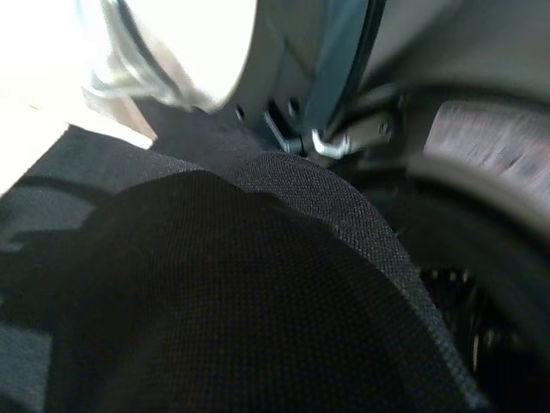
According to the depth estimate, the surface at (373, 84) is 7 inches from the camera.
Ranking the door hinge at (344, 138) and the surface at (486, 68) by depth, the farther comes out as the door hinge at (344, 138).
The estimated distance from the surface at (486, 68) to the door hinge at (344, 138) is 3 inches.
